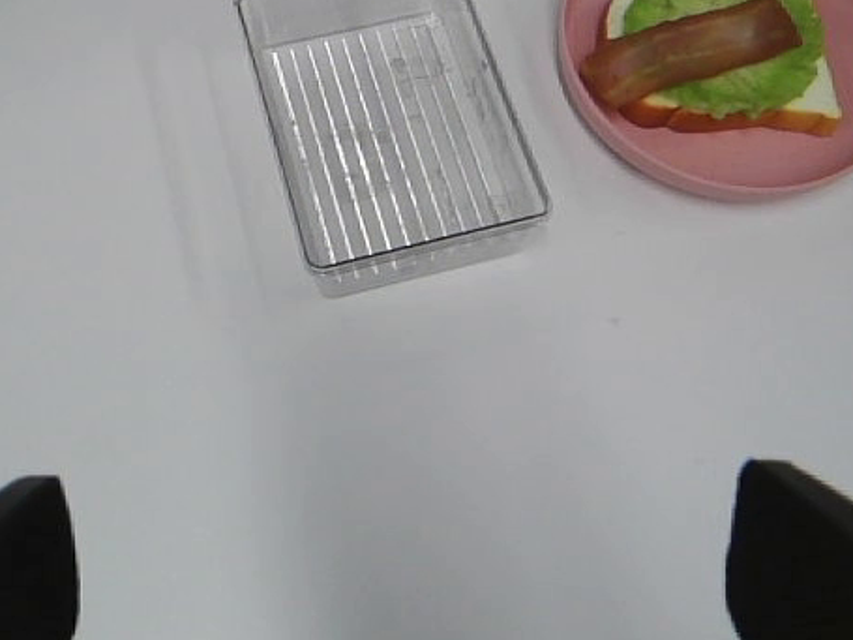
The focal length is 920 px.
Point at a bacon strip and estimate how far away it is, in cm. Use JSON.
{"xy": [698, 47], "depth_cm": 54.2}
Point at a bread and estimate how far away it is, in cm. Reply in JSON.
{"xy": [816, 113], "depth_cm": 54.0}
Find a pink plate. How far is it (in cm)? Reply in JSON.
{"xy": [758, 162], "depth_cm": 54.6}
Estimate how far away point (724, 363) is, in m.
0.50
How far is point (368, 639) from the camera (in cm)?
44.2
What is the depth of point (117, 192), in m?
0.53
